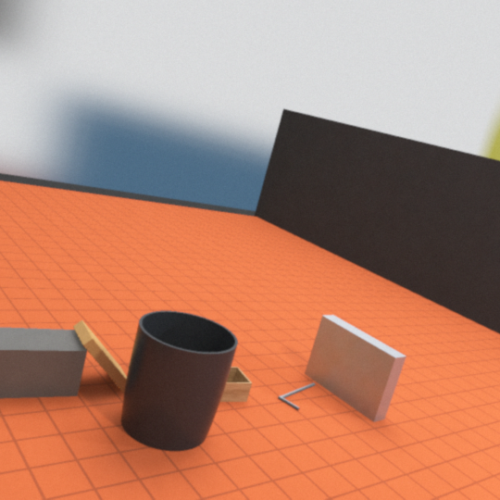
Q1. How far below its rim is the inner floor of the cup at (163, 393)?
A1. 86 mm

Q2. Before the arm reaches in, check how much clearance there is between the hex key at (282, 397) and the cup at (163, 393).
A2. 112 mm

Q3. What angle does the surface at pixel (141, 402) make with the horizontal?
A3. 87°

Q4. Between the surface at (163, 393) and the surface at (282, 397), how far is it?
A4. 200 mm

